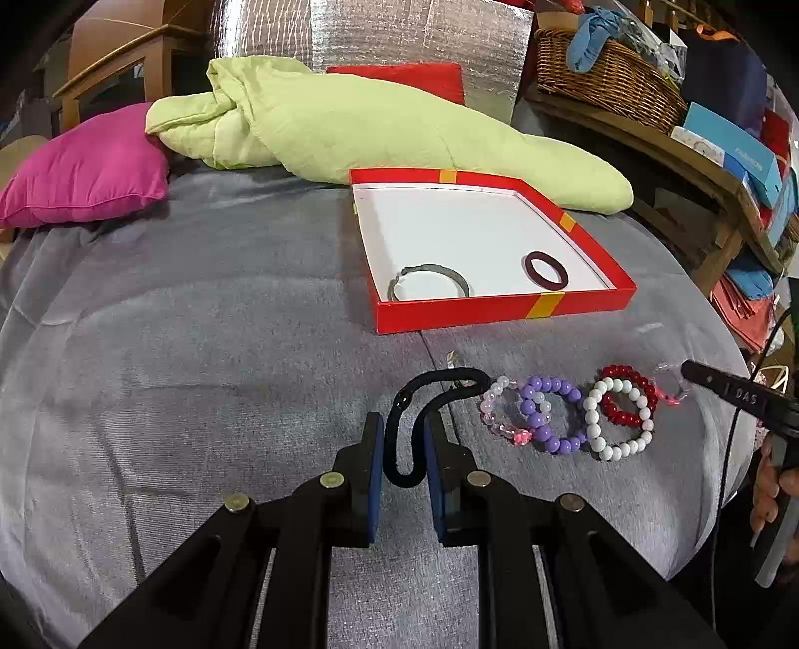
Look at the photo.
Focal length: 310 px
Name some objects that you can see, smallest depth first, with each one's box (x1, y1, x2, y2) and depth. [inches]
- red bead bracelet: [600, 365, 658, 428]; 7.7 in
- red box lid: [350, 168, 637, 334]; 8.0 in
- light green blanket: [146, 56, 633, 214]; 11.2 in

